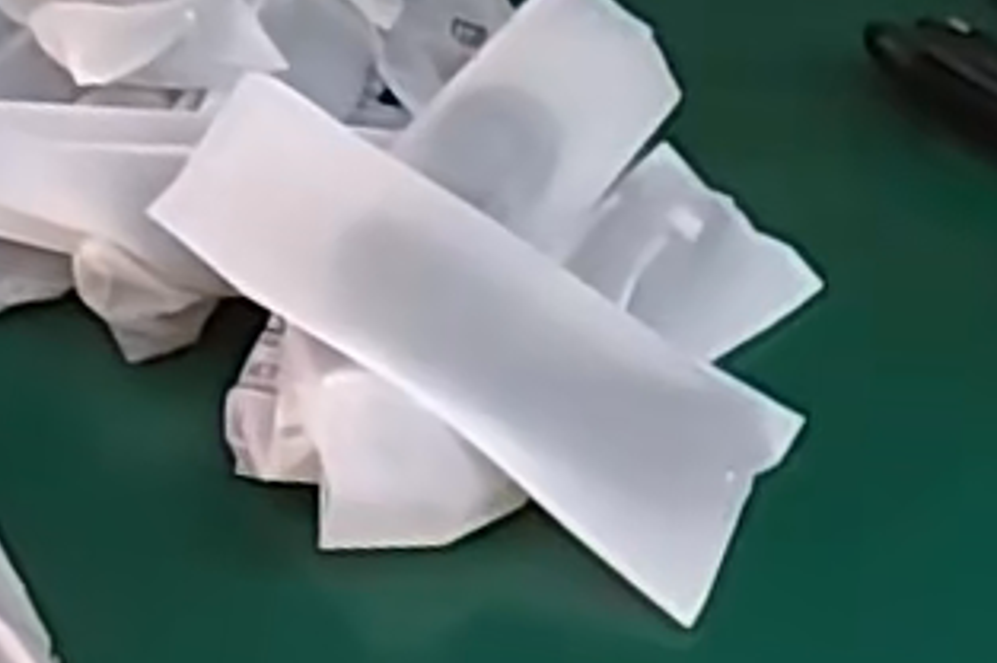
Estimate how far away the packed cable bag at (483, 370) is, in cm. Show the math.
Endpoints: (194, 151), (738, 518)
Real span ~ 15.8 cm
Span in pixels = sqrt((738 - 194)**2 + (518 - 151)**2) = 656 px
Focal length ~ 1860 px
Depth = focal length * real span / span in pixels = 1860 * 15.8 / 656 = 44.8 cm
